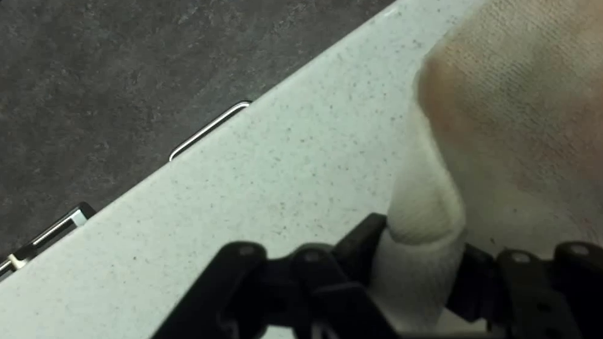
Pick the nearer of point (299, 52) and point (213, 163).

point (213, 163)

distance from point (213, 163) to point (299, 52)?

about 95.1 centimeters

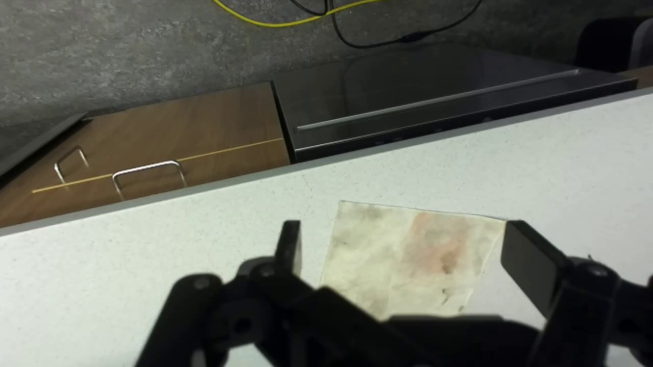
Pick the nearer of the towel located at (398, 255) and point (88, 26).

the towel located at (398, 255)

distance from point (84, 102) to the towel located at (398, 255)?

about 122.9 centimeters

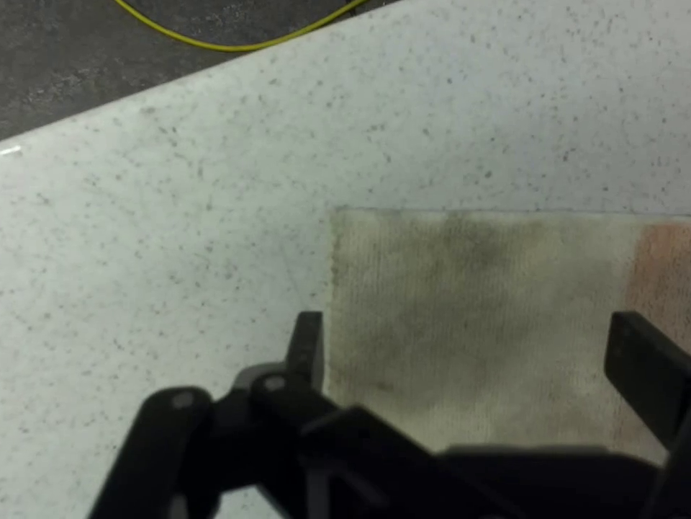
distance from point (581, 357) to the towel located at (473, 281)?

about 6.0 centimeters

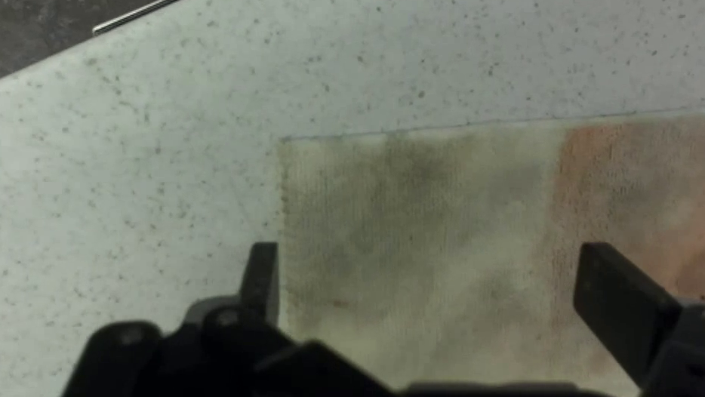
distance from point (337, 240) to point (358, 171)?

about 3.0 centimeters

